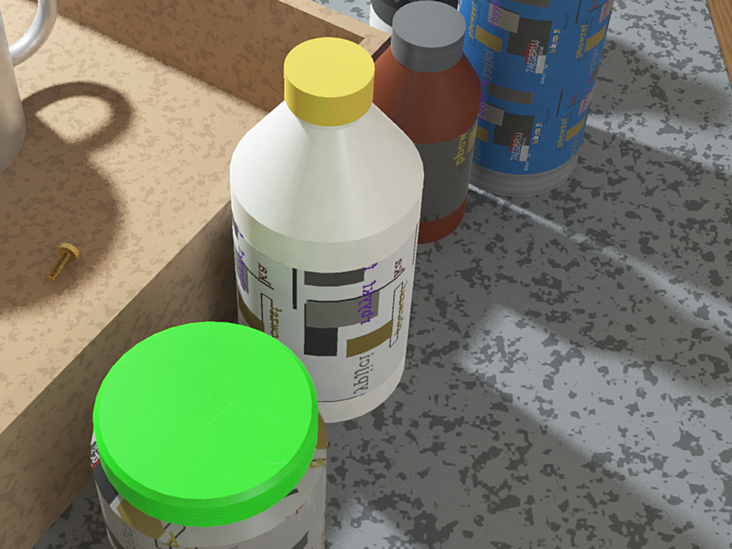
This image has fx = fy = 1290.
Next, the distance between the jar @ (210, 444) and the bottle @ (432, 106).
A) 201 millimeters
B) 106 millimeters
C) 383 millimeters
A
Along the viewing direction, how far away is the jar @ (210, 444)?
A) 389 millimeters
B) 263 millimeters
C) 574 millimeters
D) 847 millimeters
A
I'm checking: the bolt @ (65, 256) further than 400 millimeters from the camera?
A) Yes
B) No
A
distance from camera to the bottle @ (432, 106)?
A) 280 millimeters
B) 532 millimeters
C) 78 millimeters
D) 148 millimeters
B
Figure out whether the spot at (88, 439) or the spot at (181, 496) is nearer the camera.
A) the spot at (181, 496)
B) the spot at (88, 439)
A
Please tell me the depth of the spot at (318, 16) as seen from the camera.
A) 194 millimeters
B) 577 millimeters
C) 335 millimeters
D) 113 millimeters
B
